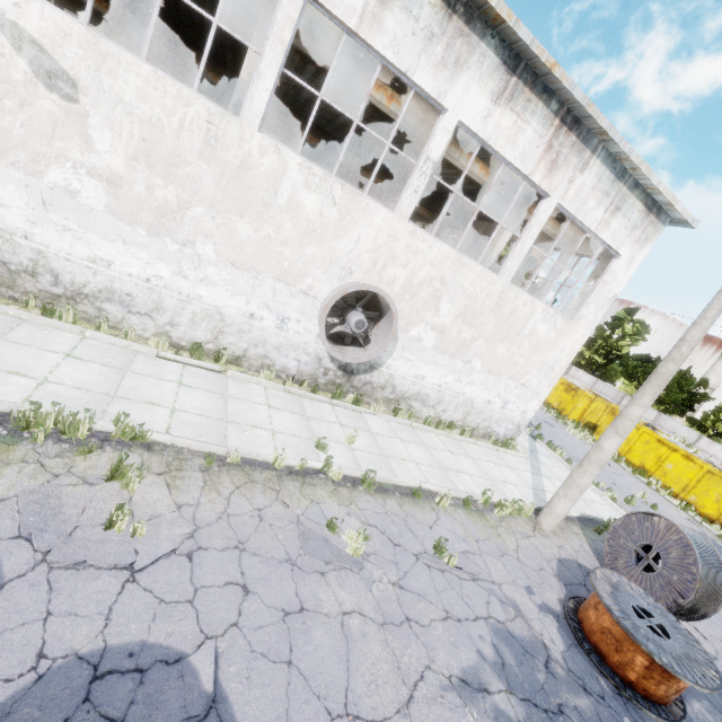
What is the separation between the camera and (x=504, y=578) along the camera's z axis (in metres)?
7.02

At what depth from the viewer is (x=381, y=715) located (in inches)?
154

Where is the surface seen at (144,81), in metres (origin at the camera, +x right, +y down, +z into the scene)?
(-4.09, -5.28, 6.83)

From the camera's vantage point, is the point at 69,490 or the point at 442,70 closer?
the point at 69,490

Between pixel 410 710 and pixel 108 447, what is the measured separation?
5.25m

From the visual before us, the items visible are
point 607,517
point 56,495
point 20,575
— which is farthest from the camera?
point 607,517

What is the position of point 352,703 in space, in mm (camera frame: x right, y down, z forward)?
(-91, 3684, 3885)

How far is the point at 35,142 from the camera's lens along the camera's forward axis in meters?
6.72

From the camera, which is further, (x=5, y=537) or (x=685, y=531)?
(x=685, y=531)

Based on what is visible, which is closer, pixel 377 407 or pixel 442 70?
pixel 442 70

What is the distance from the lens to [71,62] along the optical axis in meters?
6.43

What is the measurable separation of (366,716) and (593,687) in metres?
4.21

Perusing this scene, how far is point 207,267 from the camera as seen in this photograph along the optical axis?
8523mm

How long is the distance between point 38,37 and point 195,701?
32.6 feet

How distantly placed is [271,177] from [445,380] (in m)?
8.02

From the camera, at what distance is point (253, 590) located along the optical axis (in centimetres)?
448

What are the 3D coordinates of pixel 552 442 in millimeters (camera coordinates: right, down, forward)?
(10056, 4301, 18984)

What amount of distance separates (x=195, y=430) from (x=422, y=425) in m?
7.38

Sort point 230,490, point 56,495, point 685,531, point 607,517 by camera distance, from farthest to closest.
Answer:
1. point 607,517
2. point 685,531
3. point 230,490
4. point 56,495

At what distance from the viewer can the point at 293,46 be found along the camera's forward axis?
48.8 ft

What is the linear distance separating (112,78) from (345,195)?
4.88m

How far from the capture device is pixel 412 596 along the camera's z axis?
5562 millimetres

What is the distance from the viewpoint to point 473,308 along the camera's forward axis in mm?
11391
